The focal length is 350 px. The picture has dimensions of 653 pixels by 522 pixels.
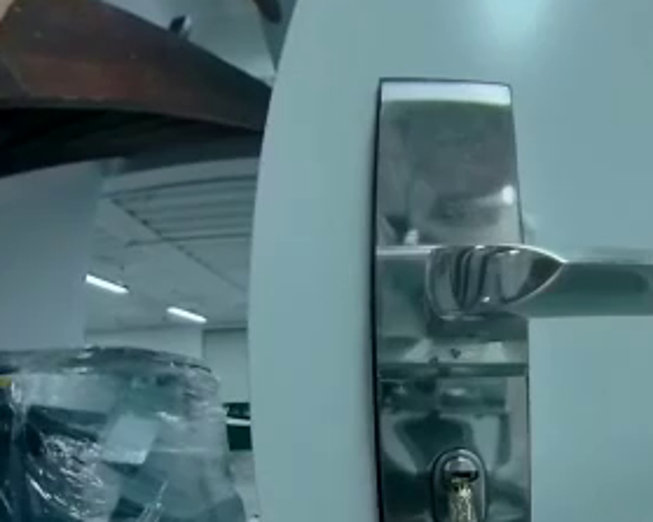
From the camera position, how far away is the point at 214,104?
116.5 centimetres

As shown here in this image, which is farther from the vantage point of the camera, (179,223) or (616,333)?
(179,223)

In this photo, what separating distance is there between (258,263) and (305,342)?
0.139 ft

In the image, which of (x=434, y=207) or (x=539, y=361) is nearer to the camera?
(x=539, y=361)

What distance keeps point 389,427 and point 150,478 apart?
661mm

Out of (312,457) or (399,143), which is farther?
(399,143)

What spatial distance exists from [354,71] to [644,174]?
6.31 inches

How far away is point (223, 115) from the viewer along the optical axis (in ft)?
4.11

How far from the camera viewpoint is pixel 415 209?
0.507 ft

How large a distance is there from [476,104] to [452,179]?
4.7 cm

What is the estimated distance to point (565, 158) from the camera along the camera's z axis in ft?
0.50

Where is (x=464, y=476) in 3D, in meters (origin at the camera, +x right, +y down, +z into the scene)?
(0.049, 0.081, 0.110)

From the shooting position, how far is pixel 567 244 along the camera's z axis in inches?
5.51

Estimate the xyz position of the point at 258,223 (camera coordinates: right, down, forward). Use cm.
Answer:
(-3.1, -1.7, 17.6)

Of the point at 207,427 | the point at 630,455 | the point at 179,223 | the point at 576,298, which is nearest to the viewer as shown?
the point at 576,298

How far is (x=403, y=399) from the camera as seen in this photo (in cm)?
12.9

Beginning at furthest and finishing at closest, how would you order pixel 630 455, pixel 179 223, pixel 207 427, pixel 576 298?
pixel 179 223
pixel 207 427
pixel 630 455
pixel 576 298

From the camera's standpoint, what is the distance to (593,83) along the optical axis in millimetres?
166

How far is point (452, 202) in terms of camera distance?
152 mm

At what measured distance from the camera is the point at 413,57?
0.625ft

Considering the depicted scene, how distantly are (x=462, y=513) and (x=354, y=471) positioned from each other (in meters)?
0.05

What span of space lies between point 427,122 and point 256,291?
0.358 feet

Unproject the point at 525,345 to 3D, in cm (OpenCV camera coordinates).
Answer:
(7.9, 3.1, 12.5)
